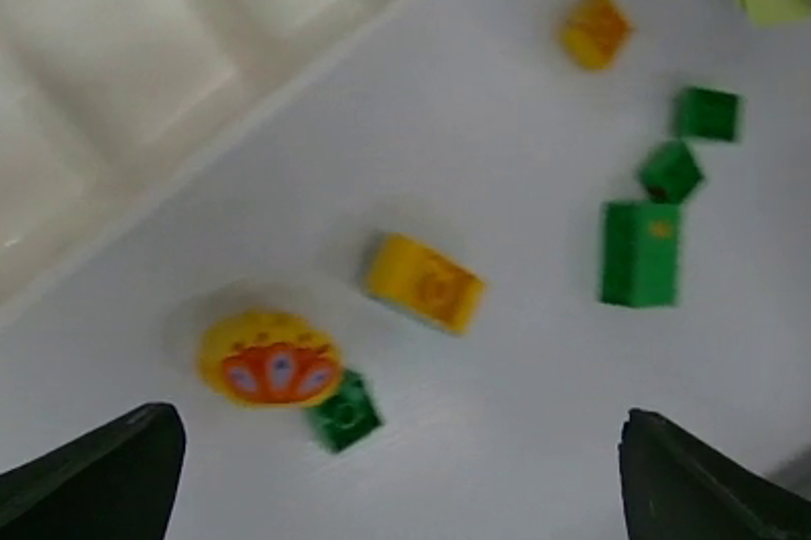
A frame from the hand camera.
1. Which side of the dark green lego at (345, 420) would I tap, right or left as seen in the image, to move it farther from the small green brick at (671, 176)?
Right.
2. Turn the image a quarter turn anticlockwise: which of the dark green lego at (345, 420) or the small green brick at (671, 176) is then nearer the left-hand edge?
The small green brick.
3. If you trim the photo inward from its right edge, which gets cut off first, the dark green lego at (345, 420) or the small green brick at (671, 176)?
The small green brick.
4. If something struck the white tray at (15, 29) on its right as seen in the photo, would the white tray at (15, 29) move toward the middle or the edge of the frame?
The edge.
